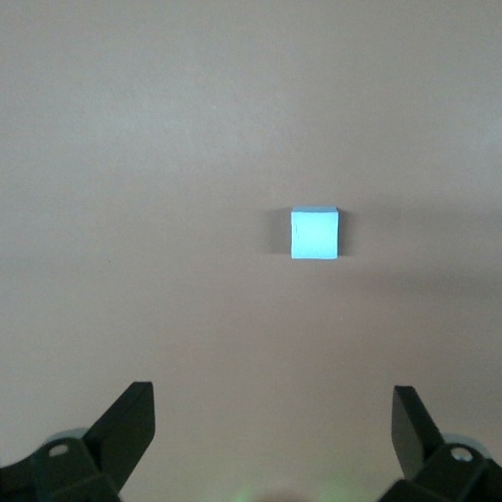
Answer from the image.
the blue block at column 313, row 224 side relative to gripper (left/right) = right
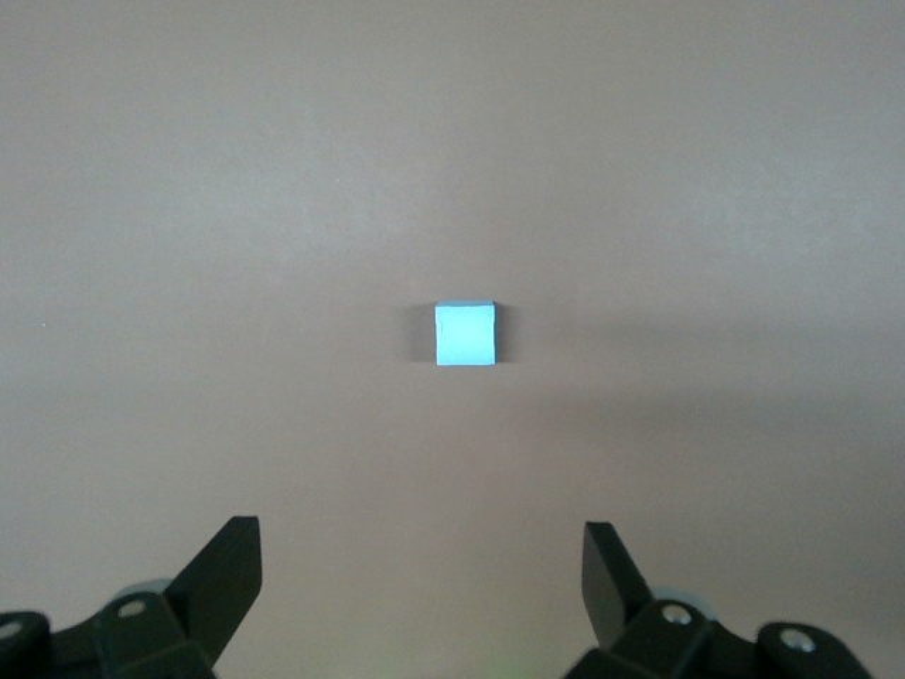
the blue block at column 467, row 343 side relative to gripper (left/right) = right
